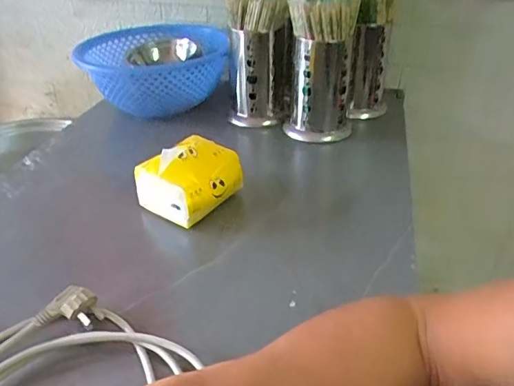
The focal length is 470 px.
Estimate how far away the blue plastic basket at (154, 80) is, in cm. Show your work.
Endpoints: (71, 60), (229, 46)
Actual size ≈ 30.4 cm
Size in the image = √((229 − 71)² + (60 − 46)²) = 159 px
Depth = focal length × actual size ÷ size in the image = 470 × 30.4 ÷ 159 = 89.9 cm
